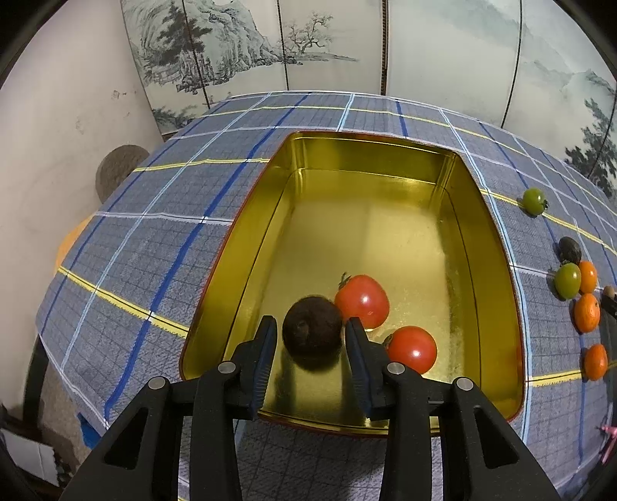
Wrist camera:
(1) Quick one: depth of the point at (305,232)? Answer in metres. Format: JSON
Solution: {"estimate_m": 0.199}
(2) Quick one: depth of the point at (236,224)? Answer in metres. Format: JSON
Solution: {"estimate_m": 0.144}
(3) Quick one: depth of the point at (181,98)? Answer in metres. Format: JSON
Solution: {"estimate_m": 1.024}
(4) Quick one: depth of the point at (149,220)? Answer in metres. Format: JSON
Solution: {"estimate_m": 0.233}
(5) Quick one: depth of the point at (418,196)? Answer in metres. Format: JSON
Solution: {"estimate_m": 0.219}
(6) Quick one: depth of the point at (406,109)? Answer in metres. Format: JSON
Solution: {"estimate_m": 0.387}
